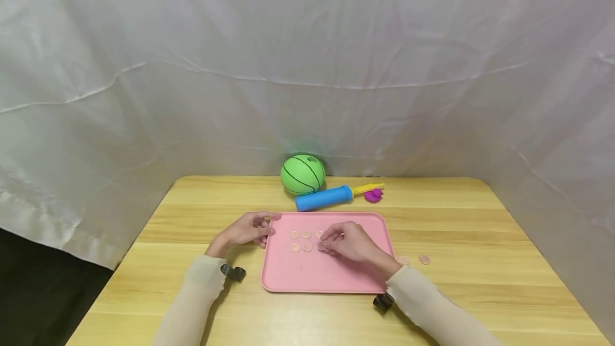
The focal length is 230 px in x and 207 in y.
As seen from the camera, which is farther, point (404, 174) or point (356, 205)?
point (404, 174)

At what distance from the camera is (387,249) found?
22.09 inches

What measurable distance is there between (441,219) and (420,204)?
0.233ft

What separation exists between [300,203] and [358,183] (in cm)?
20.8

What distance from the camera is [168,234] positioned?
62.5 cm

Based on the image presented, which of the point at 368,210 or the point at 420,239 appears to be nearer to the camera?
the point at 420,239

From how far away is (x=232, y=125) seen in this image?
601 millimetres

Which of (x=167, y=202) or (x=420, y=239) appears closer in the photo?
(x=420, y=239)

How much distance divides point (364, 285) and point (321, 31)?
0.569 meters

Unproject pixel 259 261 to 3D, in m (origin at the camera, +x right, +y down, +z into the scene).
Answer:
(-0.112, 0.234, 0.548)

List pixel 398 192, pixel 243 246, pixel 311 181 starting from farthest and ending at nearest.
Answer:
1. pixel 398 192
2. pixel 311 181
3. pixel 243 246

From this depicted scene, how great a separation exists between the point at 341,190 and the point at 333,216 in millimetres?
86

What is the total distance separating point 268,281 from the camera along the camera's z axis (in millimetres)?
512

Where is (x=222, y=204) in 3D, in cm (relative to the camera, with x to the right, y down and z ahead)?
(-25.2, 10.6, 68.8)

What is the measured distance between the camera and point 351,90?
1.646 feet

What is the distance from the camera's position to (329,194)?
668 millimetres

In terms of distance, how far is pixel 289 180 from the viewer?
2.098 ft

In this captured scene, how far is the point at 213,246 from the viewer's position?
1.631 feet

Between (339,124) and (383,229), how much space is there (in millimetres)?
322

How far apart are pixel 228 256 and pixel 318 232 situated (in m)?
0.234

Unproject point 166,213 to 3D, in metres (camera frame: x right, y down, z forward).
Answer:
(-0.408, 0.130, 0.666)

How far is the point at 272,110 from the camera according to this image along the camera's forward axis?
56.0cm

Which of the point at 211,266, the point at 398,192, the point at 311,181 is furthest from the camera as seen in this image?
the point at 398,192
